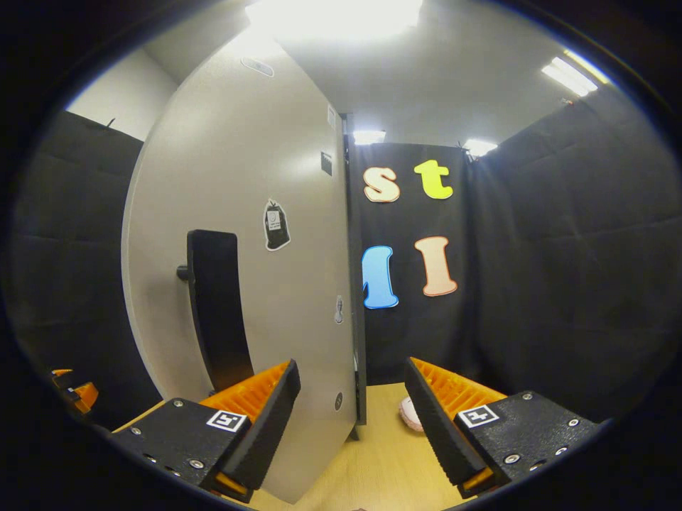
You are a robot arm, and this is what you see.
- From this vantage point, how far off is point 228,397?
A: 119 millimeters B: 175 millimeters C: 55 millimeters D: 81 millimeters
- D
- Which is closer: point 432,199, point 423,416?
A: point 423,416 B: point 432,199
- A
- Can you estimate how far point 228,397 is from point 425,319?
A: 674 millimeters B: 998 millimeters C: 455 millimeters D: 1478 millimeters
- B
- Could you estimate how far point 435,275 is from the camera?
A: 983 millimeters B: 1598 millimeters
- A
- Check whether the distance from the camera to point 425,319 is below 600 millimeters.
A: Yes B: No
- B
